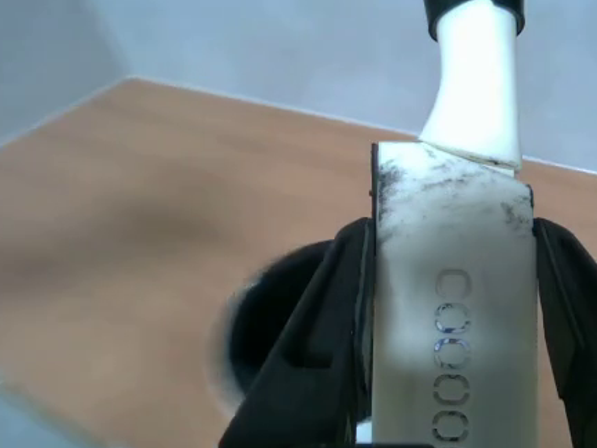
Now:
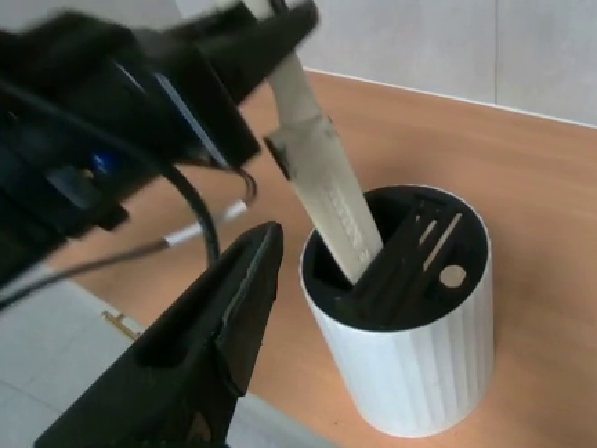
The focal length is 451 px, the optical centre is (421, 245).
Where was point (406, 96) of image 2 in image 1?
[354, 128]
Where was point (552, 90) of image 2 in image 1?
hidden
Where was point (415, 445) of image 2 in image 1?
out of view
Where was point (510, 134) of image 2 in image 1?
hidden
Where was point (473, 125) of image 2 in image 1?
hidden
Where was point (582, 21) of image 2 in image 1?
[535, 56]
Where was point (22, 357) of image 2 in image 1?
out of view
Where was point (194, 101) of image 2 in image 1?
moved
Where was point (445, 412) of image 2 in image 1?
out of view
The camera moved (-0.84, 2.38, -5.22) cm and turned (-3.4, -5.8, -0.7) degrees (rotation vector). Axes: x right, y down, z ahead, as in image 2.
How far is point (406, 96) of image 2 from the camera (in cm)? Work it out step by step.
Match in image 1: (354, 128)
Lens distortion: small
With the camera's turn undone = (354, 128) rotated by (3.4, 5.8, 0.7) degrees = (401, 100)
Disparity in x = 401 - 406 = -5 px, too small to triangulate
Depth ≈ 85.9 cm
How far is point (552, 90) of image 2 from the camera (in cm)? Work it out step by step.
Match in image 1: hidden, so can't triangulate
Depth ≈ 70.0 cm
